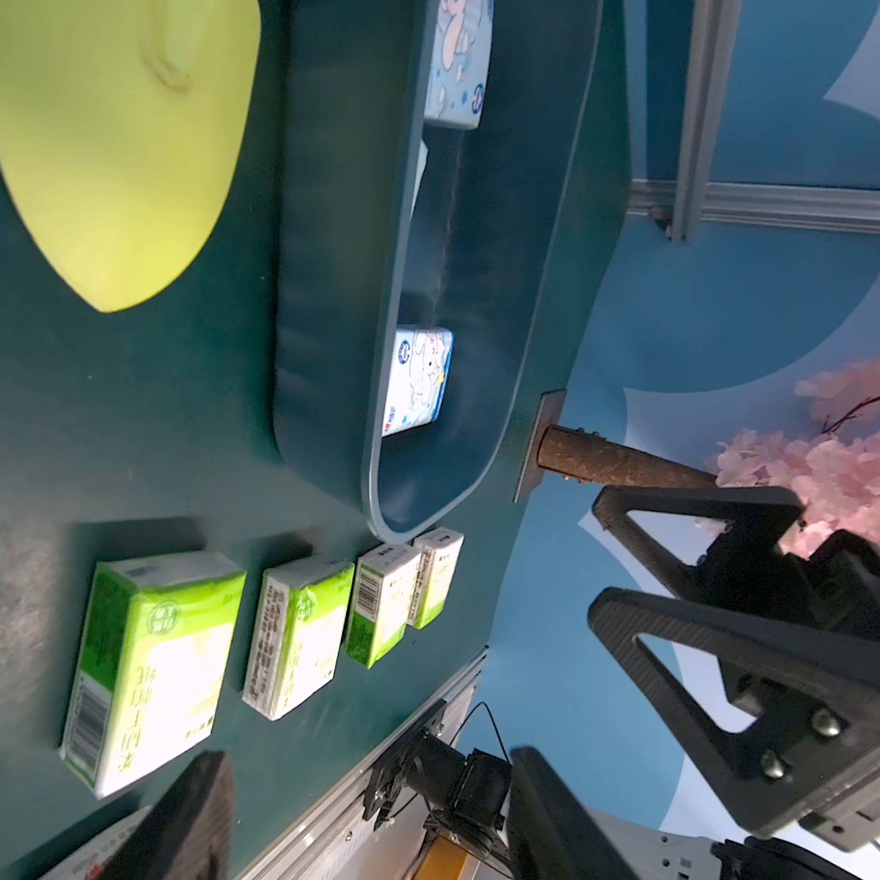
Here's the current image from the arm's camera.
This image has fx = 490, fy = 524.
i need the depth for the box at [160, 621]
17 centimeters
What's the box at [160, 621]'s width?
5 centimeters
